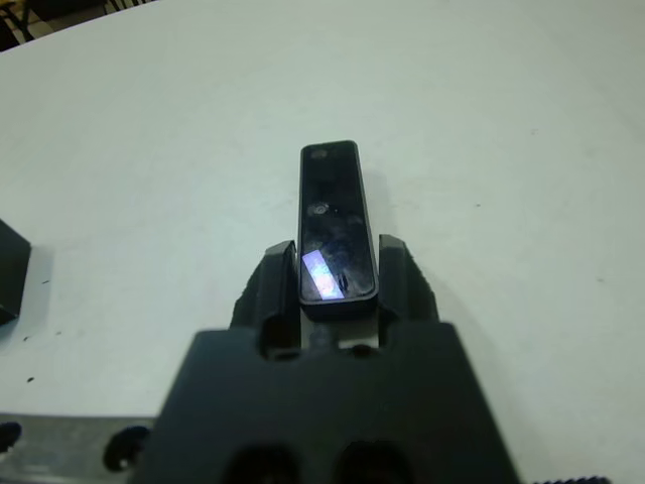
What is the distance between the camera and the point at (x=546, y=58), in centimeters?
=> 21.3 centimeters.
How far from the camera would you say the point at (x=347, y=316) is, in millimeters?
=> 99 millimeters.
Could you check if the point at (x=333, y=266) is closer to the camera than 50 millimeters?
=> No.
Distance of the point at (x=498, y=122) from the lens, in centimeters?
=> 17.1 centimeters.
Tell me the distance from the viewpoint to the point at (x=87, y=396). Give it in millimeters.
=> 99 millimeters.
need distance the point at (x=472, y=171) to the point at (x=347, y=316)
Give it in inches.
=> 4.1 inches.
